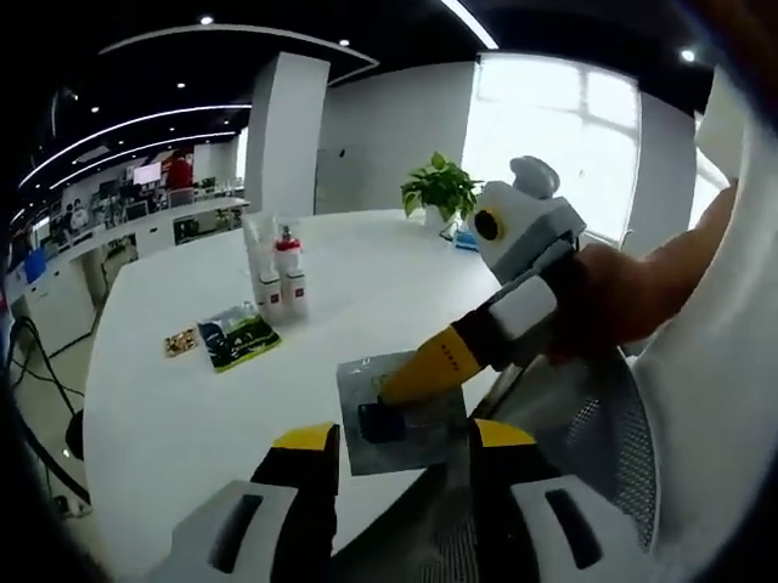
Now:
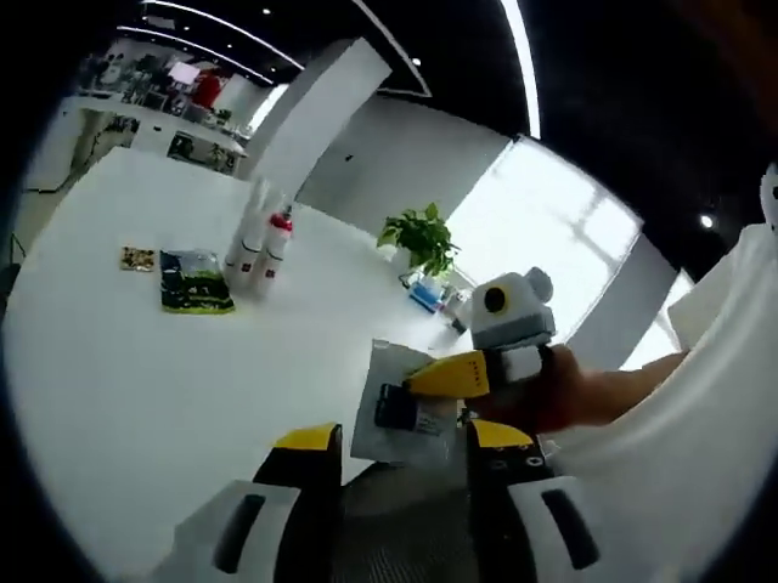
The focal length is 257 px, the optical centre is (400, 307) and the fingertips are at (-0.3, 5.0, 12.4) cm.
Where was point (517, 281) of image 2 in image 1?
[500, 190]
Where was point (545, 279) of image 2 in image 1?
[536, 170]
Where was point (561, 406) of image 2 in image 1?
[621, 314]
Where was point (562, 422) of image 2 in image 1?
[634, 328]
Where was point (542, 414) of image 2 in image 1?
[606, 331]
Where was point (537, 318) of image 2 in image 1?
[544, 225]
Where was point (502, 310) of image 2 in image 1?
[500, 233]
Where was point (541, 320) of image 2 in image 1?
[549, 225]
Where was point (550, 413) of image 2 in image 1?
[614, 326]
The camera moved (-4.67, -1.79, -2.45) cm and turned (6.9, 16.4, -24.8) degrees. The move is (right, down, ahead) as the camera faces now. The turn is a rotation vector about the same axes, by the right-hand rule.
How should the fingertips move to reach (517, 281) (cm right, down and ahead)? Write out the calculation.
Same point in image 1: (500, 190)
Lens distortion: too large to triangulate
Estimated depth ≈ 21.3 cm
Right of the camera ≈ 10.4 cm
Down from the camera ≈ -2.3 cm
From the fingertips = (right, down, depth) − fingertips = (10.4, -2.3, 21.3) − (-0.3, 5.0, 12.4) = (10.7, -7.3, 8.9) cm
Would the fingertips close on that exact spot? no
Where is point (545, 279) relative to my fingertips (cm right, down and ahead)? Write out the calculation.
Same point in image 1: (536, 170)
Lens distortion: too large to triangulate
Estimated depth ≈ 21.8 cm
Right of the camera ≈ 13.9 cm
Down from the camera ≈ -2.6 cm
From the fingertips = (right, down, depth) − fingertips = (13.9, -2.6, 21.8) − (-0.3, 5.0, 12.4) = (14.2, -7.6, 9.4) cm
Would the fingertips close on that exact spot? no
